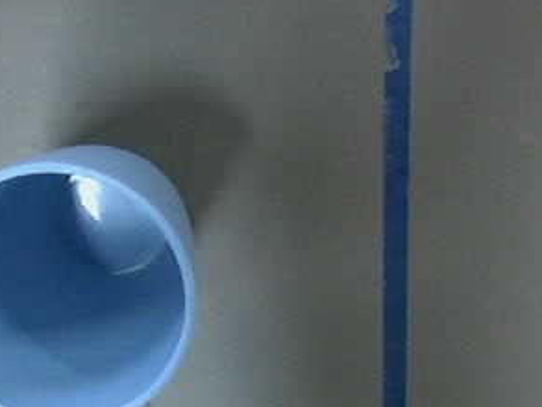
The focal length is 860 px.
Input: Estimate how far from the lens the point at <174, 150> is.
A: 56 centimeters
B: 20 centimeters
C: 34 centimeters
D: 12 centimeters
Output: C
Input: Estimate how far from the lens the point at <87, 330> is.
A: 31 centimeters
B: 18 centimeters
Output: A
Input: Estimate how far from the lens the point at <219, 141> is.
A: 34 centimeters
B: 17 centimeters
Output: A
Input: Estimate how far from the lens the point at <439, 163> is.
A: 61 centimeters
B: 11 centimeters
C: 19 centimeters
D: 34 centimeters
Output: D
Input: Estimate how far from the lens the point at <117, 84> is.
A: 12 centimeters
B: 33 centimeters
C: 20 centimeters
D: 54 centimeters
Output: B
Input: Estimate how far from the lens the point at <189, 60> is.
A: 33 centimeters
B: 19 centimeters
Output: A
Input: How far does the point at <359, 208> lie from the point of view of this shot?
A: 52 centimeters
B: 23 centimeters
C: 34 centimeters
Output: C
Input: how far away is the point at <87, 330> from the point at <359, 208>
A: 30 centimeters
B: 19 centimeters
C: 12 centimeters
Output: C
